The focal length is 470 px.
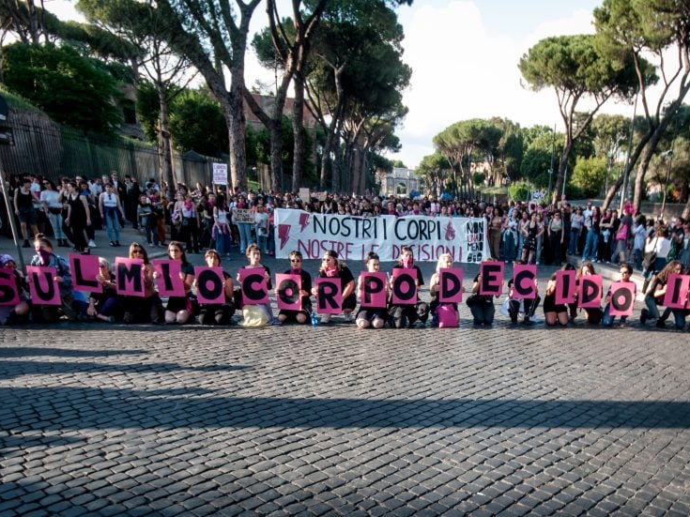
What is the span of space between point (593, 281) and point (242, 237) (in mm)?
9695

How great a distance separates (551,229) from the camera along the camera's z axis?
14.3 metres

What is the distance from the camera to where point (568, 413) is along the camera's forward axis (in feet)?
14.5

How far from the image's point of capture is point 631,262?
14772 mm

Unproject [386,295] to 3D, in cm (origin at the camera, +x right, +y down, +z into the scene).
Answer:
(65, 57, 732)

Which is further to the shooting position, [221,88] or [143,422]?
[221,88]

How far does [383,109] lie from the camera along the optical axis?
37855mm

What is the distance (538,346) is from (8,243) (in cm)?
1277

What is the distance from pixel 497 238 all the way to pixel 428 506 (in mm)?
12285

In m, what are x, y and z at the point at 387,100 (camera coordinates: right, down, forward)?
(3.22, -12.02, 35.64)

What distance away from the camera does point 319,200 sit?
20196mm

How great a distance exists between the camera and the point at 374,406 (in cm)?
443

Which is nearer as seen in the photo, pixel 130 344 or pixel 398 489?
pixel 398 489

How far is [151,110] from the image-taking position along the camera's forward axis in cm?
3526

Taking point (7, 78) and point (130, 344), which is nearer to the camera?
point (130, 344)

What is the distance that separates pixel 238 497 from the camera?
305 cm

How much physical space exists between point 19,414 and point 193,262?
328 inches

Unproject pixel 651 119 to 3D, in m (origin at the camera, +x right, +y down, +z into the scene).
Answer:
(15.07, -6.84, 22.94)

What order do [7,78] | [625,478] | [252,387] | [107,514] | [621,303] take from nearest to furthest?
[107,514]
[625,478]
[252,387]
[621,303]
[7,78]

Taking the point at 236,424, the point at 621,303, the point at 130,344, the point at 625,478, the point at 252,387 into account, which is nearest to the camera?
the point at 625,478

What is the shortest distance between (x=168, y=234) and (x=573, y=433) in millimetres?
14143

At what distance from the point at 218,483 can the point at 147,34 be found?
24.8 metres

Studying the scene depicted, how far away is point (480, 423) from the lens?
4163mm
